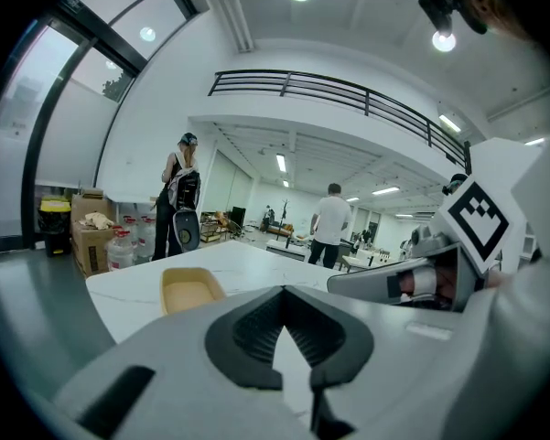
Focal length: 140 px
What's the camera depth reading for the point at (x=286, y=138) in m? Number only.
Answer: 2.87
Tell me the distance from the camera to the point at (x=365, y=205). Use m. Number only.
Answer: 4.60
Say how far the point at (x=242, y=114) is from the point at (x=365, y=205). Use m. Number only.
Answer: 4.90
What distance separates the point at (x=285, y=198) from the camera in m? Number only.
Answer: 4.88
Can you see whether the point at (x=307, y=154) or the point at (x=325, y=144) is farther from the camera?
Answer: point at (x=307, y=154)
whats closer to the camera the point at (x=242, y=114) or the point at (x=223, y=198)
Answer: point at (x=242, y=114)
